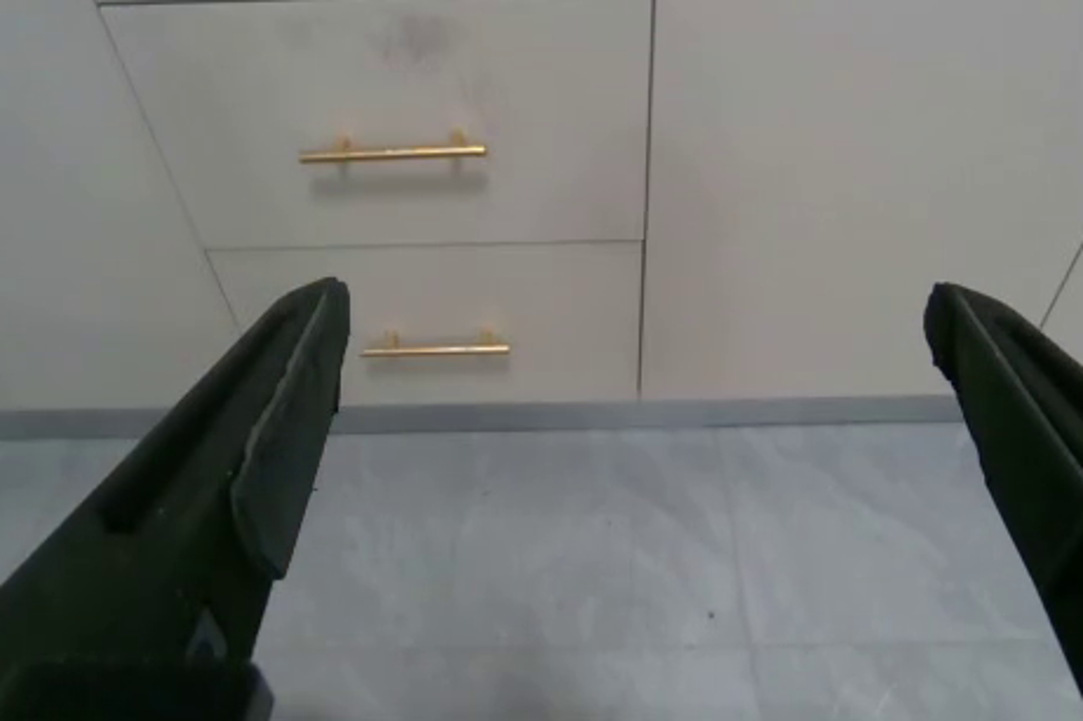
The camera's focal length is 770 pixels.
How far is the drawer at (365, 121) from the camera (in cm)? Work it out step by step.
Real size ≈ 42.0 cm
Edges: (151, 126), (644, 116)
Apparent size = √((644 - 151)² + (126 - 116)²) = 493 px
Depth = focal length × real size / apparent size = 770 × 42.0 / 493 = 65.6 cm
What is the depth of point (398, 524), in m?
0.89
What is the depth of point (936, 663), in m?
0.78
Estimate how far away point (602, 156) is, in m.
0.69
